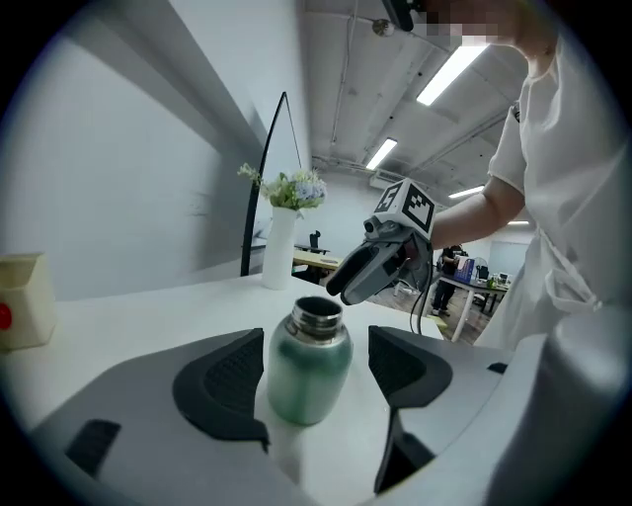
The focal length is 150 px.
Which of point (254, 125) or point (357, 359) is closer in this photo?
point (357, 359)

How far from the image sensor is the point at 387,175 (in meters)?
3.837

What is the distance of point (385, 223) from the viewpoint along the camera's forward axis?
0.699ft

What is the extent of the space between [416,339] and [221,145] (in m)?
1.087

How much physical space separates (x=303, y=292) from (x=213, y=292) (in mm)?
258

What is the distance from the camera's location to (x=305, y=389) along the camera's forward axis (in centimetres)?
8.5

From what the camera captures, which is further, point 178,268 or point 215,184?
point 215,184

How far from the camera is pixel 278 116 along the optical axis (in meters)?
0.649

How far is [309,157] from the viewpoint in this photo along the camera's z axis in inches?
129.31

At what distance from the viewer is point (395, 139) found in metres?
2.112

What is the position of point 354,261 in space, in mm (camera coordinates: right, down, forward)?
(65, 14, 249)

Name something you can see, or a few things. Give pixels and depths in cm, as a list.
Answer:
- bottle [310,362]: 8.8 cm

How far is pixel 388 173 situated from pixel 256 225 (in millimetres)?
4371

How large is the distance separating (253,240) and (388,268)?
688 millimetres

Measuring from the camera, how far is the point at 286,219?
1.388 ft

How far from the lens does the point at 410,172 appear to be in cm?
372.6

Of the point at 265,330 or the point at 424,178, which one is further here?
the point at 424,178

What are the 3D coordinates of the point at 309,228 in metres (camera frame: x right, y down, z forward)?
(-0.208, -0.776, 4.682)
